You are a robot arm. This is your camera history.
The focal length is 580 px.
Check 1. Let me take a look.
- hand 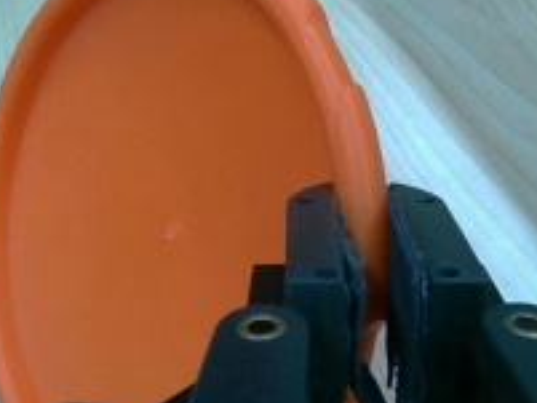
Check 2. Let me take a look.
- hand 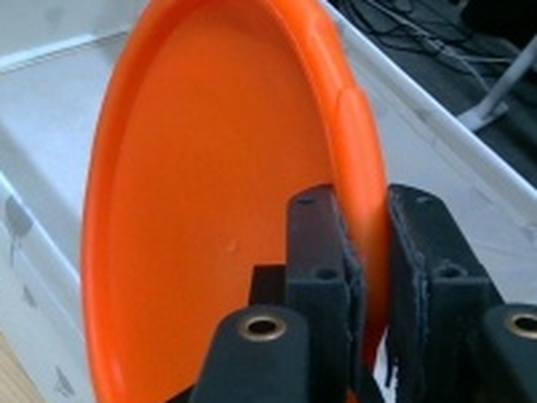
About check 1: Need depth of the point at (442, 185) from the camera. about 8.1 inches
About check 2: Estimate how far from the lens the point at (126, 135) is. about 9.4 inches
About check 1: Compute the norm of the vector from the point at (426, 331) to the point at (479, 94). about 6.9 inches
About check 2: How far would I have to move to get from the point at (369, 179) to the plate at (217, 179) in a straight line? about 3.9 inches
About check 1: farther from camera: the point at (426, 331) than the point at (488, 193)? no
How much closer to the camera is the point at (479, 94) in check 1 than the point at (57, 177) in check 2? 10.4 inches
